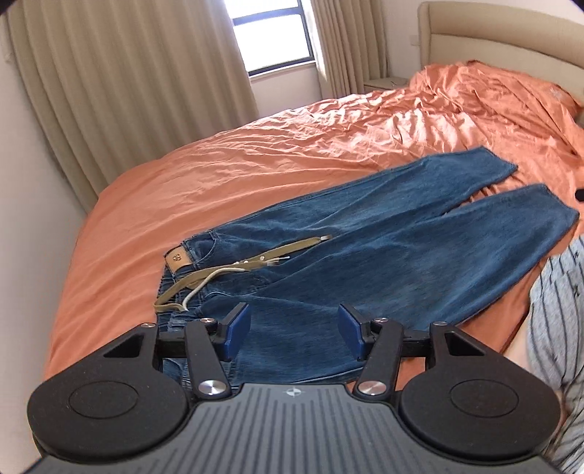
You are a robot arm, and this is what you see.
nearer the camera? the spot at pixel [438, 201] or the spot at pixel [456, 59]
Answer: The spot at pixel [438, 201] is closer to the camera.
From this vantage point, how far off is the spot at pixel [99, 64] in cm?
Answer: Somewhere near 103.3 cm.
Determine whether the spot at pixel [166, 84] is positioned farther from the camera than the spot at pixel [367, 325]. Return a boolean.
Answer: true
